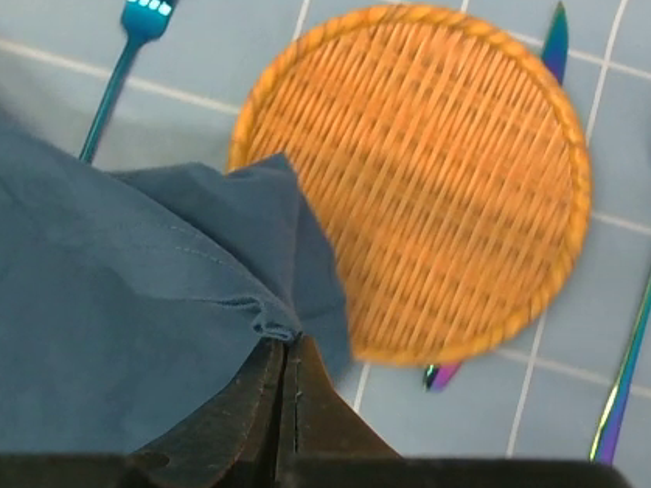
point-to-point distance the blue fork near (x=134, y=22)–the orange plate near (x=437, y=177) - 176 millimetres
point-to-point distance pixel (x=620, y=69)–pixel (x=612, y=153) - 47 millimetres
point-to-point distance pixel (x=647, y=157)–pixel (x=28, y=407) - 343 millimetres
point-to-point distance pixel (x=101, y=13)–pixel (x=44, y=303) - 156 millimetres
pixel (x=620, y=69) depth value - 336 millimetres
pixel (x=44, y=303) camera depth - 289 millimetres
